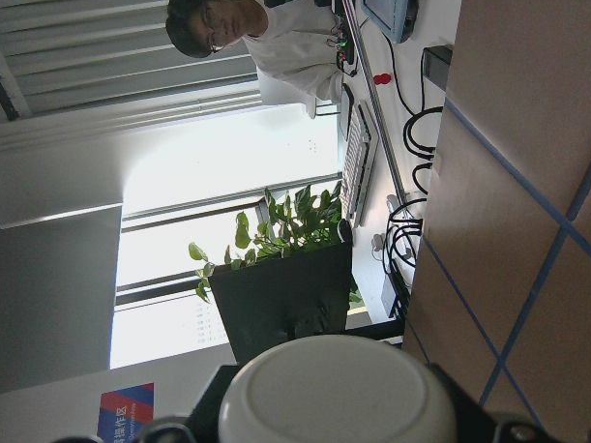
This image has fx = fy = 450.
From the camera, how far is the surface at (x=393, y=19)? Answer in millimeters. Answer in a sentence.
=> The distance from the camera to the surface at (x=393, y=19) is 786 mm.
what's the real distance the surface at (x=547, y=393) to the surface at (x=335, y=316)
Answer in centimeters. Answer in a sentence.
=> In the real scene, the surface at (x=547, y=393) and the surface at (x=335, y=316) are separated by 68.0 cm, point to point.
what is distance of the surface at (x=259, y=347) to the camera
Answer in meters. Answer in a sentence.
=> The surface at (x=259, y=347) lies at roughly 1.166 m from the camera.
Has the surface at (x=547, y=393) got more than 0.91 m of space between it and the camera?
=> No.
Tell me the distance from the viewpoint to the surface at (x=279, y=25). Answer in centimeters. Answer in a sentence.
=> Looking through the camera, the surface at (x=279, y=25) is about 146.4 cm away.
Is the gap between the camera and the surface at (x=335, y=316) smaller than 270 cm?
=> Yes.
